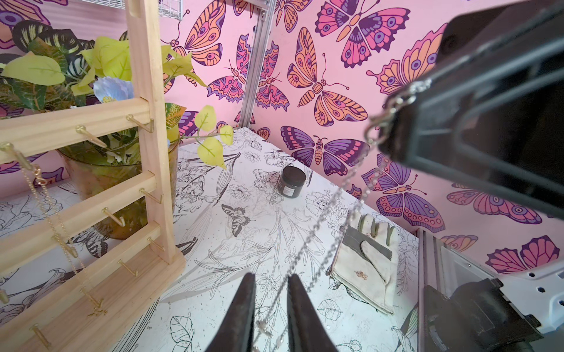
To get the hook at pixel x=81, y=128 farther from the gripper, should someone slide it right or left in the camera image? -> Left
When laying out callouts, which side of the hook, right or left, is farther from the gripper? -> Left
